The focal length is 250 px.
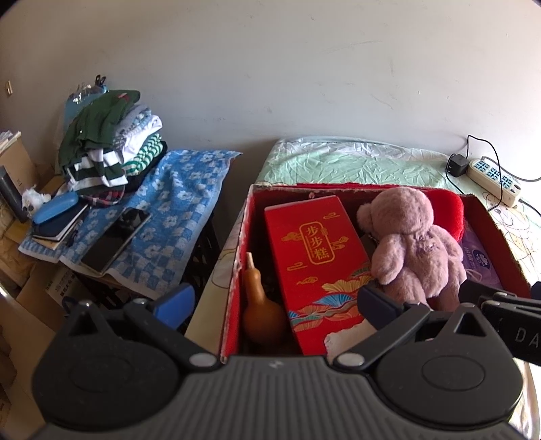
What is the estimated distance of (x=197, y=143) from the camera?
27.35 inches

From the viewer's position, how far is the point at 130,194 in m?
0.515

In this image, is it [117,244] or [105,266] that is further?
[117,244]

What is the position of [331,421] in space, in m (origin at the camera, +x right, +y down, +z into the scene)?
(0.011, 0.040, 0.039)

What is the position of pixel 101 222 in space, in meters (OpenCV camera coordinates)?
(-0.386, -0.006, 0.449)

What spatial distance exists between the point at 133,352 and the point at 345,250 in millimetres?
186

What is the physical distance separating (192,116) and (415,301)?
0.690m

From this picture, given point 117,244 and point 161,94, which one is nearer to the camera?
point 117,244

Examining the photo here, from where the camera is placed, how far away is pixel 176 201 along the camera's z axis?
472 millimetres

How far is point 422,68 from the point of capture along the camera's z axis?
0.433m

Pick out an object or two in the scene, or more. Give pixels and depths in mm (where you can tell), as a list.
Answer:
- pink plush bear (412,244): 184 mm
- blue flowered cloth (169,210): 459 mm
- purple tissue pack (479,260): 214 mm
- blue case (54,210)
- red cardboard box (244,237): 216 mm
- brown gourd (260,311): 193 mm

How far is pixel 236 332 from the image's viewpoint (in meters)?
0.179

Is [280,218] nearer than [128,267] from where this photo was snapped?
Yes

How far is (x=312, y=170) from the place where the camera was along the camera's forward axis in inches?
20.21

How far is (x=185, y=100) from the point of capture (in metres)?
0.605

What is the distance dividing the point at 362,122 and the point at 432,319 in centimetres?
58.9

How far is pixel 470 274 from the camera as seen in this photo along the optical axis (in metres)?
0.198

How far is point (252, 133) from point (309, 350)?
0.596m
